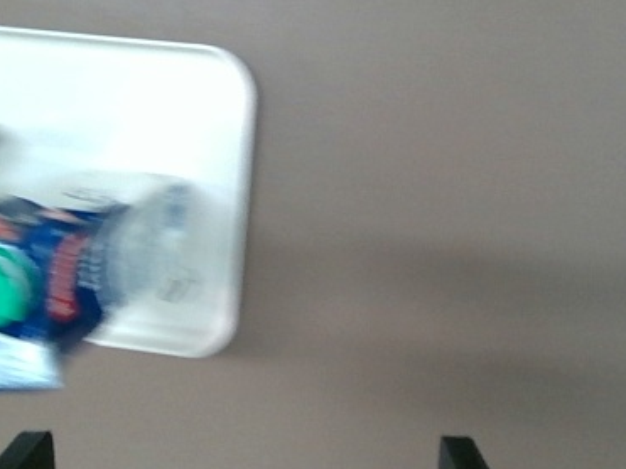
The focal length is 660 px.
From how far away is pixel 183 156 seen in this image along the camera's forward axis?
44.9 centimetres

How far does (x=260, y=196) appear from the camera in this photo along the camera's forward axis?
0.456 meters

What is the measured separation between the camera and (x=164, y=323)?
1.558 ft

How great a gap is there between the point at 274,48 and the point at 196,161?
0.093 metres

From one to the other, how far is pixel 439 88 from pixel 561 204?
0.371 feet

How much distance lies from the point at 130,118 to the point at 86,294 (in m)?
0.173

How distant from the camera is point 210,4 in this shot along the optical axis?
1.418ft

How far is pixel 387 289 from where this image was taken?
462 mm

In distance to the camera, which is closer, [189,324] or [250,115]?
[250,115]

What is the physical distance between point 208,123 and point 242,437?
0.235m

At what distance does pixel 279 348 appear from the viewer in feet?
1.568

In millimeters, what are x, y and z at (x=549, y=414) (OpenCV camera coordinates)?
(168, 128, 471)

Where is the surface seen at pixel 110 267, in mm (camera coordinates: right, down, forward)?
(-107, 17, 343)

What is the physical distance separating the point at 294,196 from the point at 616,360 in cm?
25.1

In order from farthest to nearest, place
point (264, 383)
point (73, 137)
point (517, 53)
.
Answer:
point (264, 383) > point (73, 137) > point (517, 53)

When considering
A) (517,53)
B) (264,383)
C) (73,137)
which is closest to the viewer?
(517,53)

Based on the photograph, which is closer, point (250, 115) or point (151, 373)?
point (250, 115)

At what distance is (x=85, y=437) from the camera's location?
0.506m

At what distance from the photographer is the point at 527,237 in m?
0.447

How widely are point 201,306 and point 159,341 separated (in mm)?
43

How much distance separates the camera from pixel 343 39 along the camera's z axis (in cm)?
43.0

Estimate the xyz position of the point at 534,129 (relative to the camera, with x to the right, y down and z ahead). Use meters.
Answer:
(0.145, -0.070, 0.432)

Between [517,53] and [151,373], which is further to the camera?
[151,373]
